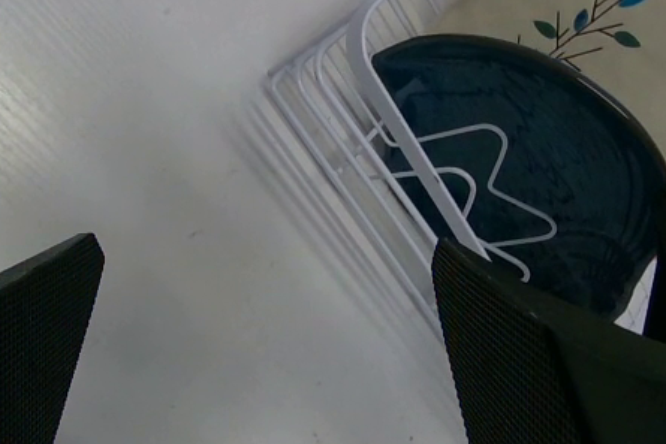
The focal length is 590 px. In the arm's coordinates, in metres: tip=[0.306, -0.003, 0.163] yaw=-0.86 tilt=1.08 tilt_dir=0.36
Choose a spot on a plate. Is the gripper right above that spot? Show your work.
Plate: at (645, 8)
Going straight down, the gripper lands at: (99, 238)
Error right in the image ≈ 0.207 m
Error up in the image ≈ 0.110 m
Image right, in the arm's axes = (cos(yaw), sin(yaw)) = (cos(-0.86), sin(-0.86)) = (0.652, -0.758)
Image up, in the arm's axes = (-sin(yaw), cos(yaw)) = (0.758, 0.652)
Move = error right · image right + error up · image up = 0.207 · (0.652, -0.758) + 0.110 · (0.758, 0.652) = (0.218, -0.085) m
New position = tip + move = (0.306, -0.003) + (0.218, -0.085) = (0.524, -0.088) m
Length of the move = √(0.218² + (-0.085)²) = 0.234 m
Lined up (within 0.02 m)? 0.234 ≥ 0.02, so no
